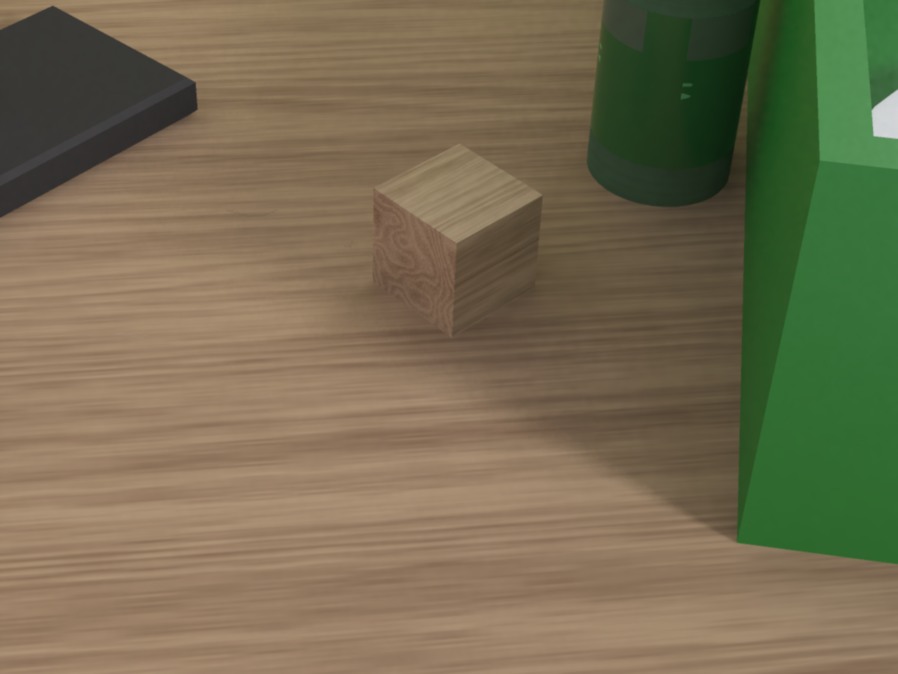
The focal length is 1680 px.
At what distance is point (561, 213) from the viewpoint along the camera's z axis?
21.32 inches

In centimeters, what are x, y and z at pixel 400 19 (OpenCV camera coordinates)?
(-1.8, -11.9, 63.1)

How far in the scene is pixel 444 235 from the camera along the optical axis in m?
0.472

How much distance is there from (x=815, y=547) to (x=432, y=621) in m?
0.101

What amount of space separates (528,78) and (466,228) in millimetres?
144

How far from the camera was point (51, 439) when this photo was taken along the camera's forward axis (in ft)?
1.492

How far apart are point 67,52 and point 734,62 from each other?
0.227 m

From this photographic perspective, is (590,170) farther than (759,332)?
Yes

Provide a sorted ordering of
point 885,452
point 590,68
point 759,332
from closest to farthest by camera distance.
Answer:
1. point 885,452
2. point 759,332
3. point 590,68

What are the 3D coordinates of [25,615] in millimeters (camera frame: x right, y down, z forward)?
(-103, 68, 409)

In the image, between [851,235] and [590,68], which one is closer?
[851,235]

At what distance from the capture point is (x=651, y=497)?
1.464 feet

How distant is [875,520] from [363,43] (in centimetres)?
28.5

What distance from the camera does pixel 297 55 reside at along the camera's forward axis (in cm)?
60.9

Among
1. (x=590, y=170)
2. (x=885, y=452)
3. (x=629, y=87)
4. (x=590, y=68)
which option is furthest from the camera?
(x=590, y=68)

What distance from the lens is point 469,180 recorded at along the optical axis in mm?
493

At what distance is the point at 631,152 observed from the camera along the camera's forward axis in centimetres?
53.6

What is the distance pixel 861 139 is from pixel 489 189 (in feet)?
0.488

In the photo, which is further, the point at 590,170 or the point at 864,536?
the point at 590,170

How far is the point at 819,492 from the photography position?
41.9cm

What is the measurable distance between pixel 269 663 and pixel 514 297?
0.152 metres

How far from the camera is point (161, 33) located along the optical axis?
617 millimetres

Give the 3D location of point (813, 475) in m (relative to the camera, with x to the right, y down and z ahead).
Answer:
(0.090, 0.034, 0.416)
